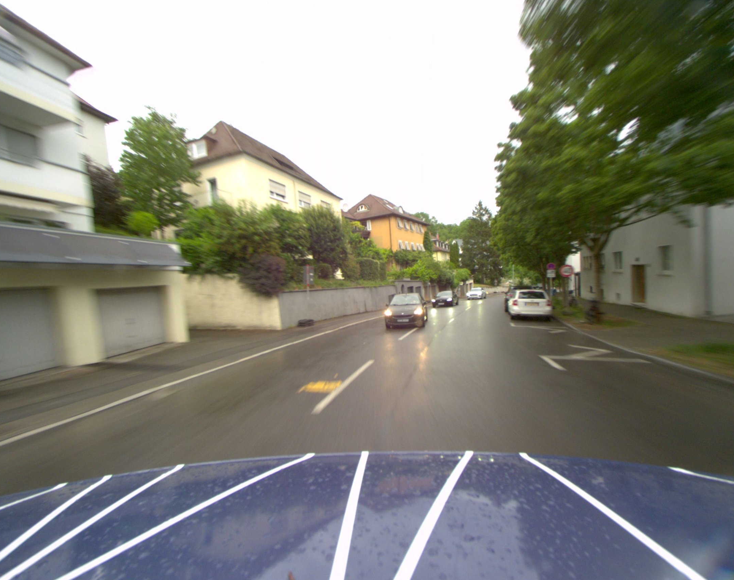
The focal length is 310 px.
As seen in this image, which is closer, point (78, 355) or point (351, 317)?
point (78, 355)

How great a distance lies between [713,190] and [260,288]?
49.8 feet

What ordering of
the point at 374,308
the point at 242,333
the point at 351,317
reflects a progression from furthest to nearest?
the point at 374,308, the point at 351,317, the point at 242,333

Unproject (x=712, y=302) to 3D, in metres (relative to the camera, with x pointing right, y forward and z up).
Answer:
(12.89, 11.55, -0.45)

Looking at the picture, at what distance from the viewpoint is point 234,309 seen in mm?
14336

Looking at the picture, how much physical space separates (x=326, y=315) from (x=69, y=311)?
11253 mm

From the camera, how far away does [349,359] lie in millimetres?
7906

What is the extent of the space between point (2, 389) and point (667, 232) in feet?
73.9

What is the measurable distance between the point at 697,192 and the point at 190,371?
13.7 meters

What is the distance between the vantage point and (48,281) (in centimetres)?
731

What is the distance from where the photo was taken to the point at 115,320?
359 inches

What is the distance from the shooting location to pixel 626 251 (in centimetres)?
1839

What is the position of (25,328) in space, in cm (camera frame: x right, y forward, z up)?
(-795, 712, -89)

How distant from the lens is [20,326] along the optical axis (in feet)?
23.0

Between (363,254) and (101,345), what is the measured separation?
98.9 ft

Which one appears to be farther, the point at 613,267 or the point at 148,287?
the point at 613,267

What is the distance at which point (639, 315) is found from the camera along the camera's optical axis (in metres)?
14.2

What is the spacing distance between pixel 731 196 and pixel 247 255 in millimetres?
15819

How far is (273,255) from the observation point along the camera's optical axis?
14.2 m

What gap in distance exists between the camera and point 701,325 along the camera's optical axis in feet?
34.8

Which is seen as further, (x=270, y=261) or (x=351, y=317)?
(x=351, y=317)

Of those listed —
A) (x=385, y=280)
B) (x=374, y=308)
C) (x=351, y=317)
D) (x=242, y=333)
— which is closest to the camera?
(x=242, y=333)

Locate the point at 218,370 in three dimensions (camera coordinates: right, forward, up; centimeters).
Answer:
(-372, 763, -200)
